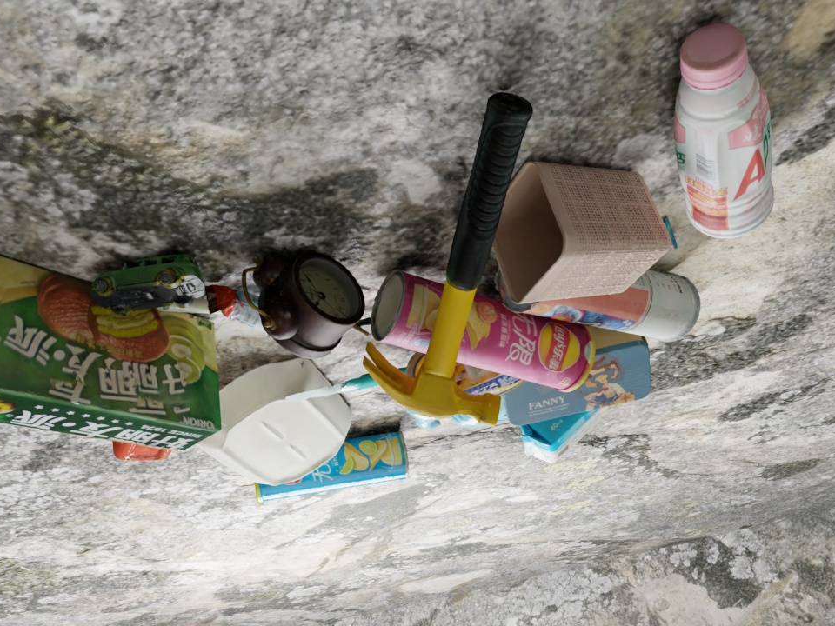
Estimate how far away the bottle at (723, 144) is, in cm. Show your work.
Edge pixels: (719, 24), (727, 237)
Real size across the line of sight: about 15.8 cm
Size in the image = sqrt((727 - 719)^2 + (237 - 24)^2) = 213 px
Focal length: about 800 px
Distance = focal length * real size / size in the image = 800 * 15.8 / 213 = 59.3 cm
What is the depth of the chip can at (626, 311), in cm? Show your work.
Edge pixels: (498, 274), (698, 315)
Real size across the line of sight: about 19.8 cm
Size in the image = sqrt((698 - 498)^2 + (315 - 274)^2) = 204 px
Distance = focal length * real size / size in the image = 800 * 19.8 / 204 = 77.6 cm
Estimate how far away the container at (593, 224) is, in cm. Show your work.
Edge pixels: (493, 241), (671, 241)
Real size across the line of sight: about 14.6 cm
Size in the image = 671 - 493 = 178 px
Distance = focal length * real size / size in the image = 800 * 14.6 / 178 = 65.6 cm
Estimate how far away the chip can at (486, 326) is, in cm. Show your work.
Edge pixels: (375, 301), (591, 366)
Real size across the line of sight: about 21.6 cm
Size in the image = sqrt((591 - 375)^2 + (366 - 301)^2) = 226 px
Distance = focal length * real size / size in the image = 800 * 21.6 / 226 = 76.5 cm
